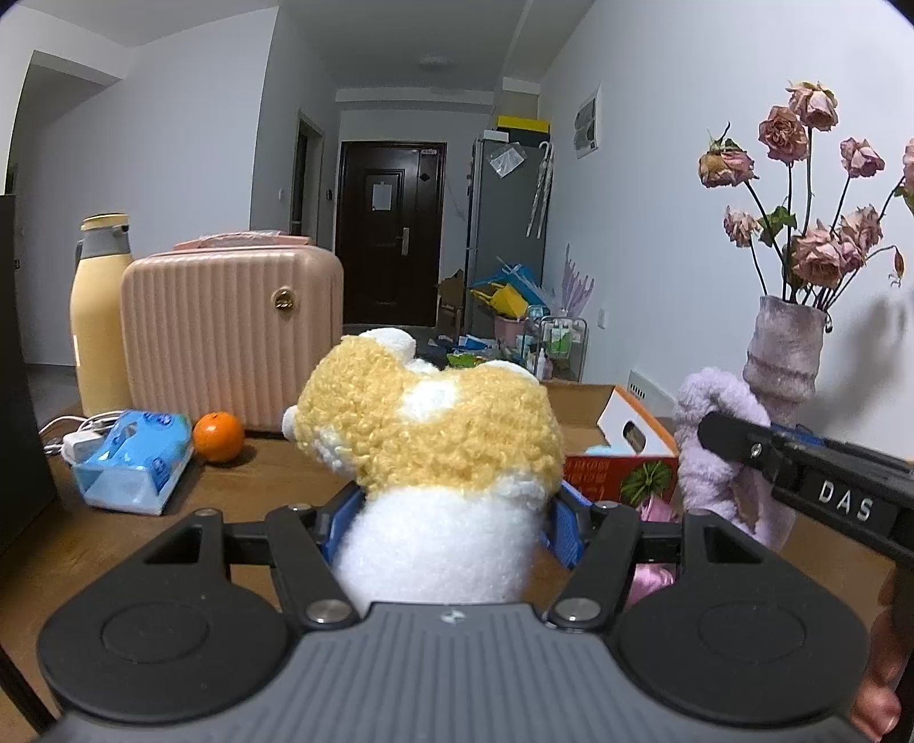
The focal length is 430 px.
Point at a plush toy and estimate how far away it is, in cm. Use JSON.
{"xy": [455, 458], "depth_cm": 11.4}
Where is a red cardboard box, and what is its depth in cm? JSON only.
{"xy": [594, 414], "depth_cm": 61.5}
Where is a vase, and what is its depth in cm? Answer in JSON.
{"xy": [785, 347], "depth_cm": 50.1}
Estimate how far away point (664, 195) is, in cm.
128.6
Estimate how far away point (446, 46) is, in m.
2.740
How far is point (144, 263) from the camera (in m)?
0.426
